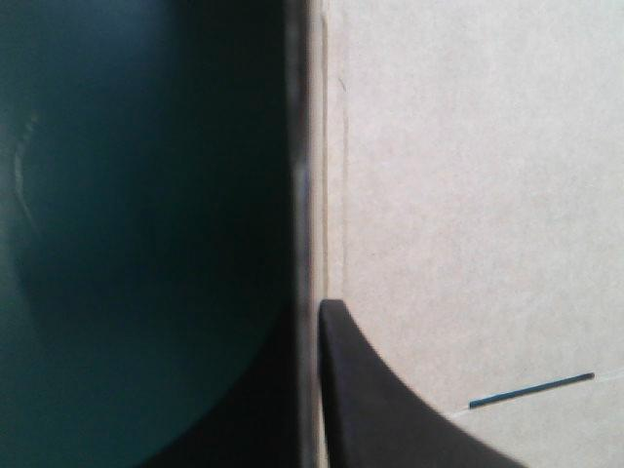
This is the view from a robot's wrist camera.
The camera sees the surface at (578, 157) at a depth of 17.3 cm.
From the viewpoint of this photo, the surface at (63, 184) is 12.2 cm away.
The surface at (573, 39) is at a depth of 15.9 cm.
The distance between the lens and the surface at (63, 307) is 13.1 cm.
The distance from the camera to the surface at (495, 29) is 14.9 cm.
